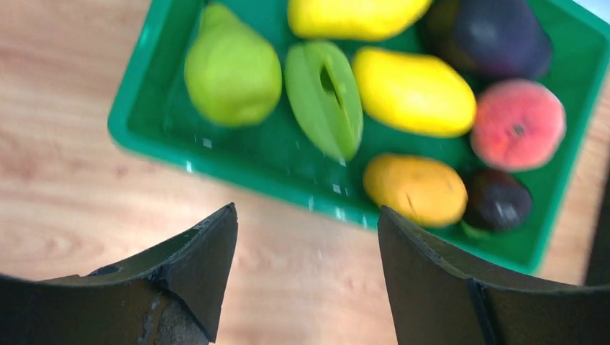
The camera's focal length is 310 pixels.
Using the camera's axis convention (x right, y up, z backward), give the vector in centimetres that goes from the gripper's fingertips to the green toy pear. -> [-5.0, 9.0, -5.2]
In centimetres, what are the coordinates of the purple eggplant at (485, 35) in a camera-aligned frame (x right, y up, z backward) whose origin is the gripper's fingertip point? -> [14.1, 12.9, -9.6]
